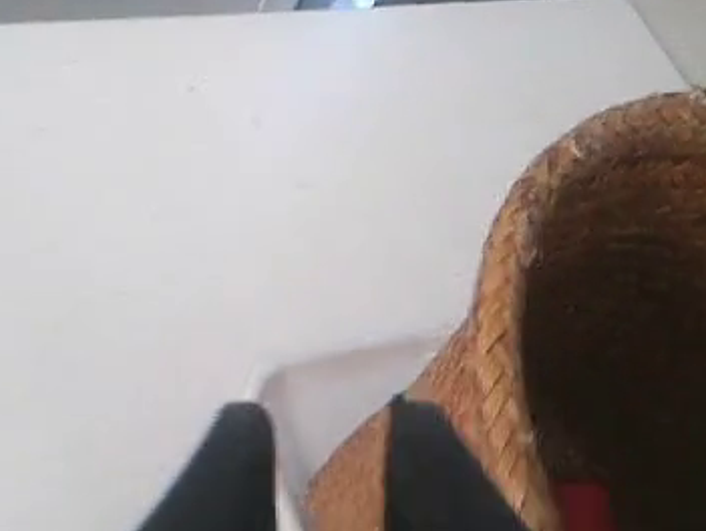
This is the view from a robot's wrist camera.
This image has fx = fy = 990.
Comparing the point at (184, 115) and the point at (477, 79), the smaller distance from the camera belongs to the point at (184, 115).
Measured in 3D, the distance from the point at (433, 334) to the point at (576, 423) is four inches.
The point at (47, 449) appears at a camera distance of eighteen inches.
